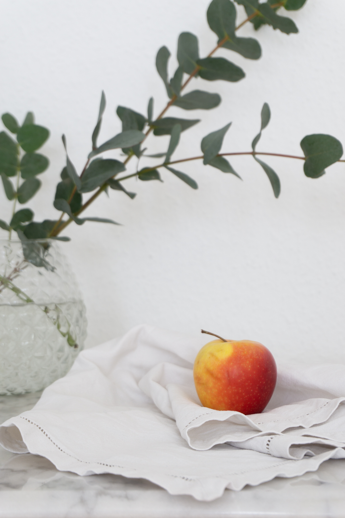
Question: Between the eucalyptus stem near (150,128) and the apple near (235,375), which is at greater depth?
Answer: the eucalyptus stem

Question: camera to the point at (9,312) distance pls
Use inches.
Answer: 22.7 in

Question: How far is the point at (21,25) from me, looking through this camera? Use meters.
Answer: 0.723 m

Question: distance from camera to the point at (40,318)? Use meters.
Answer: 0.585 m

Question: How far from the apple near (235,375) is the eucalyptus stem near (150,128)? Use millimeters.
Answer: 281 mm

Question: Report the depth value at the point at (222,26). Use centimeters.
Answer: 59.5 cm

